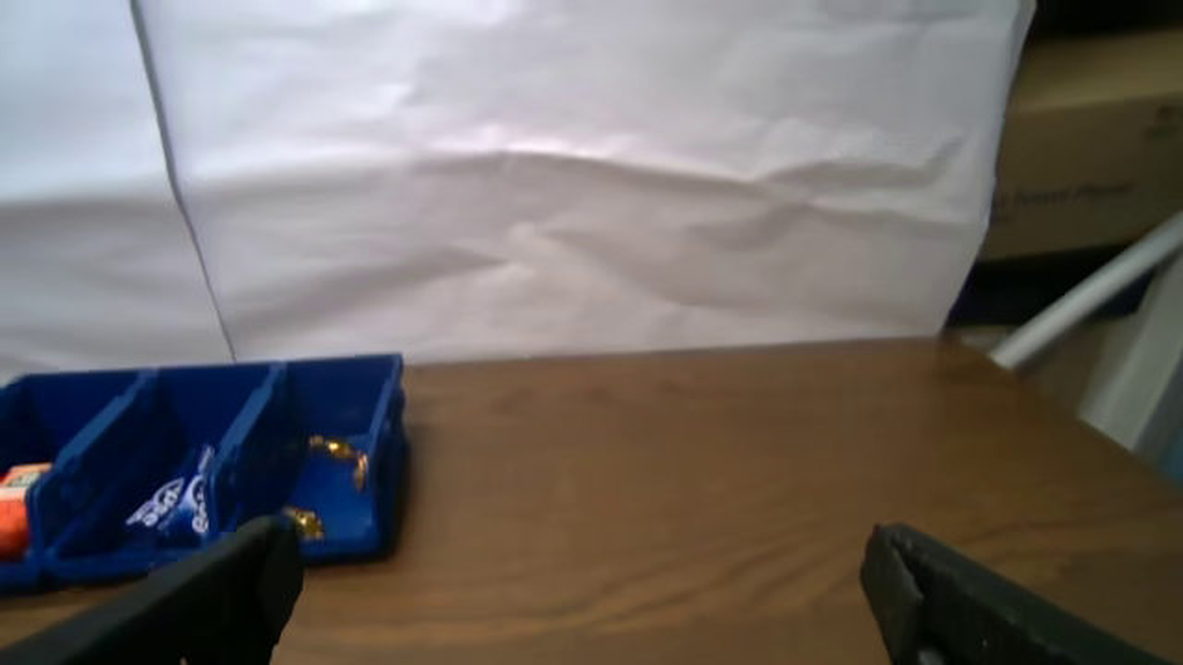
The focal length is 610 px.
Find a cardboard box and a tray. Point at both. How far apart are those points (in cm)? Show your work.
Cardboard box: pixel (1091, 137), depth ~ 65.9 cm
Tray: pixel (361, 399), depth ~ 51.2 cm
Offset across the image ~ 79.5 cm
Depth offset = 65.9 - 51.2 = 14.7 cm
Total distance = sqrt(offset across the image**2 + depth offset**2) = sqrt(79.5**2 + 14.7**2) = 80.8 cm
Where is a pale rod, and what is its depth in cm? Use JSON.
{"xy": [1091, 294], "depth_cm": 69.6}
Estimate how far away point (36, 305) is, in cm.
57.8
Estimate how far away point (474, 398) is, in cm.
57.7
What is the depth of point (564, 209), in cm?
58.4
